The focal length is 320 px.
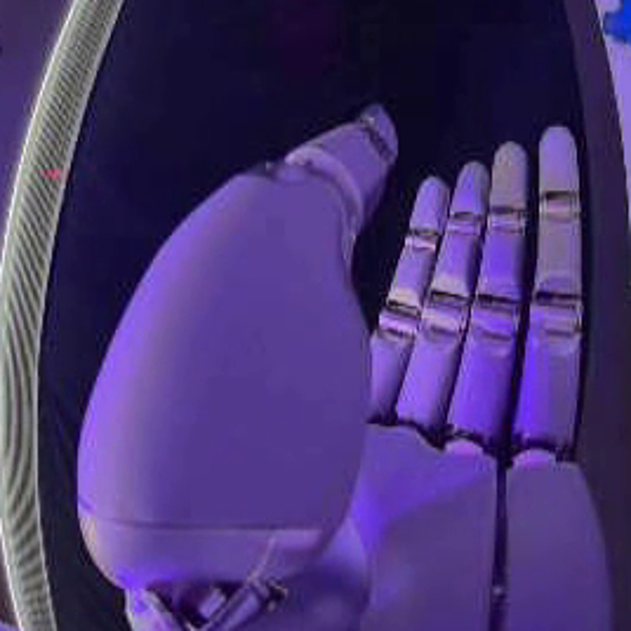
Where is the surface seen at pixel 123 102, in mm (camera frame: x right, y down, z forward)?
(-665, -545, 865)

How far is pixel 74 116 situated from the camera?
948mm

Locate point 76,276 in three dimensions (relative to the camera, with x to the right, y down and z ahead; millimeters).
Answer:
(-785, -66, 884)

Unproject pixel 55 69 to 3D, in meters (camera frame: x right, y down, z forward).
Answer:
(-1.107, -0.745, 0.892)

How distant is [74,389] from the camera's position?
0.866m

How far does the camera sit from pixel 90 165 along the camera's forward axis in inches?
35.81

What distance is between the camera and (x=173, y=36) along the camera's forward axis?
798mm

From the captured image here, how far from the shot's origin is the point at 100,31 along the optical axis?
0.965 meters

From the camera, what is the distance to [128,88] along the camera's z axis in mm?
866

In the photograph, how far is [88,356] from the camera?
83.9 cm

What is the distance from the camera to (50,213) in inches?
36.83

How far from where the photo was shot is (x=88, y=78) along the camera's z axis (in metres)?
0.962
